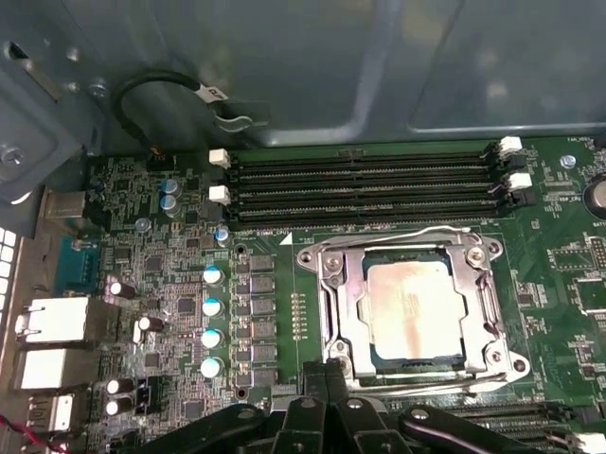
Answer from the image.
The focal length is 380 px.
pixel of the cpu: (415,307)
